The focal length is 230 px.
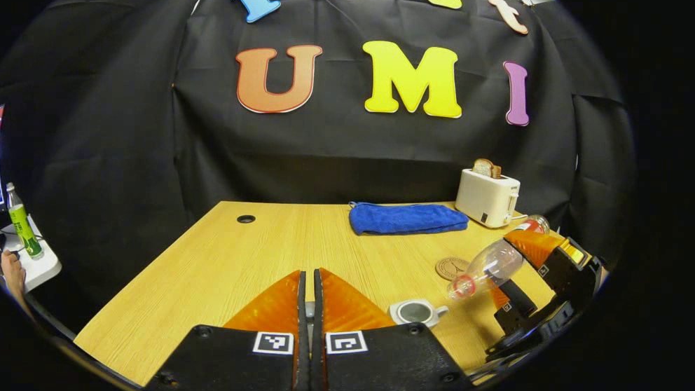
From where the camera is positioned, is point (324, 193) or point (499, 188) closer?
point (499, 188)

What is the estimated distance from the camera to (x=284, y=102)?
634 millimetres

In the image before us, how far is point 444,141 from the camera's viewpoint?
0.682m

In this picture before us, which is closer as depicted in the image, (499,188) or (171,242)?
(499,188)

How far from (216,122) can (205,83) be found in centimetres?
18.3

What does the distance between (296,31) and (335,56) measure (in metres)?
0.198

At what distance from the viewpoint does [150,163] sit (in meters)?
0.527

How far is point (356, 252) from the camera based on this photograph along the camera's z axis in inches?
18.41

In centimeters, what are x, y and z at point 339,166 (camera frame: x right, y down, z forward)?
(-2.4, -10.3, 69.6)

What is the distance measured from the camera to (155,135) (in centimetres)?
52.4

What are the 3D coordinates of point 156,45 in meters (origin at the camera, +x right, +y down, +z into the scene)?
(-0.643, -0.595, 0.385)

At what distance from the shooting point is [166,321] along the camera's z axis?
0.188 m

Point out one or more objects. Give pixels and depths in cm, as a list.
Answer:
- desk [258,260]: 40.0 cm
- blue cloth [407,217]: 59.1 cm
- teapot [417,312]: 22.1 cm
- toaster [487,195]: 56.8 cm
- coaster [452,268]: 40.2 cm

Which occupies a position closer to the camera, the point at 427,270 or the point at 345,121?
the point at 427,270

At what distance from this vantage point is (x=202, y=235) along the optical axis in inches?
17.87

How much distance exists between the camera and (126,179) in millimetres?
440

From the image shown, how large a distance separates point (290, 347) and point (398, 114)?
71.5cm

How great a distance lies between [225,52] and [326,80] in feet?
1.332
